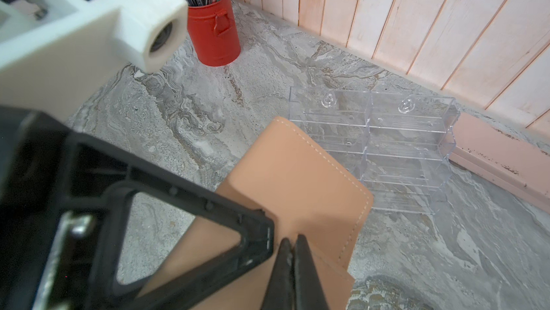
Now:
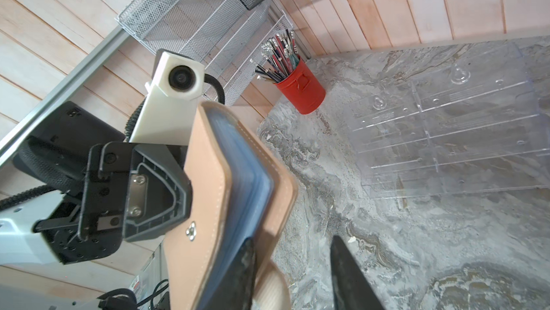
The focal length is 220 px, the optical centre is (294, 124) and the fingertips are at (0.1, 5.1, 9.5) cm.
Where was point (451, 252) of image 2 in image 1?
[358, 265]
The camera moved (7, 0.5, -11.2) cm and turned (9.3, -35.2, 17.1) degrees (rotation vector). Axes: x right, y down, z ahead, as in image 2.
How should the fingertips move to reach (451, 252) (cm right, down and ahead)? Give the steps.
Same point in image 1: (358, 265)
Lens distortion: small
Corrected for the turn = (358, 265) rotated by (-9.3, 35.2, -17.1) degrees = (719, 378)
Parallax in x = 719 − 451 = 268 px
Pixels from centre = 719 − 294 = 425 px
Depth = (focal length × move right − pixels from centre × move ahead) / parallax = (220 × 7 − 425 × (-11.2)) / 268 = (1540 − (-4760)) / 268 = 6300 / 268 = 23.5 cm
Right of the camera ≈ 16.9 cm
Down from the camera ≈ 12.8 cm
From the fingertips = (right, down, depth) − fingertips = (16.9, 12.8, 23.5) − (0.1, 5.1, 9.5) = (16.8, 7.7, 14.0) cm
Between the fingers? no
